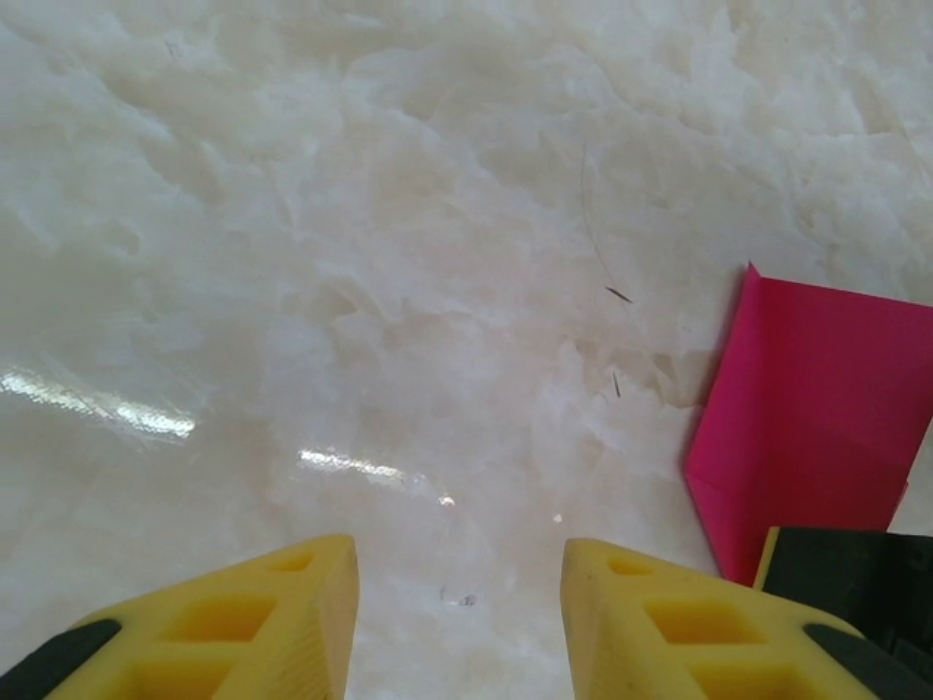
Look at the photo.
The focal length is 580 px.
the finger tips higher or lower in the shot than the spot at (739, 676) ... higher
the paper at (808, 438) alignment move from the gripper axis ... right: 14.4 cm, down: 6.2 cm
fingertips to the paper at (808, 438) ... 20.3 cm
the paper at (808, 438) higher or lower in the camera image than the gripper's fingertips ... higher
